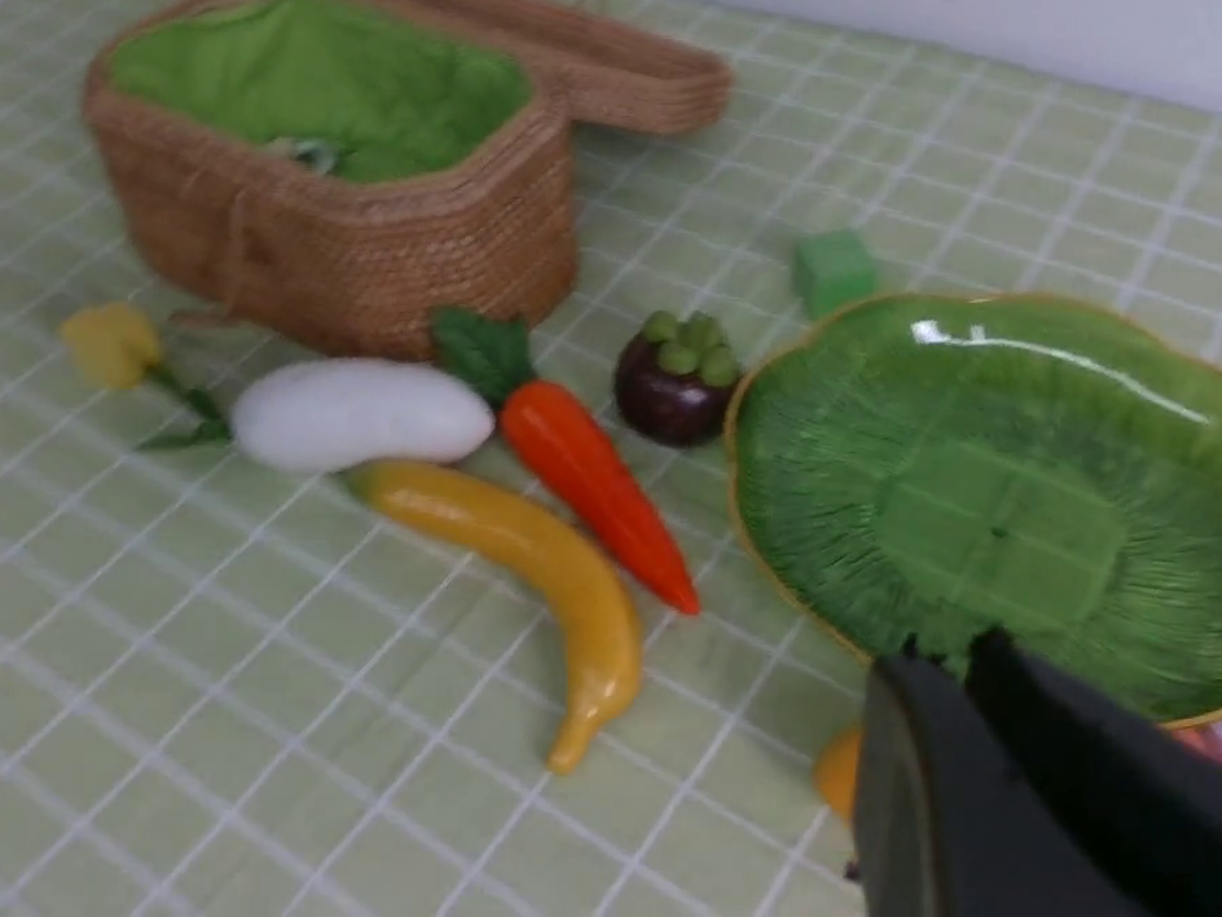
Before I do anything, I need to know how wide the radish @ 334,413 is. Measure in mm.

around 50 mm

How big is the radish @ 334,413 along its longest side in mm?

around 124 mm

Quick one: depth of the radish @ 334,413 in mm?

around 589 mm

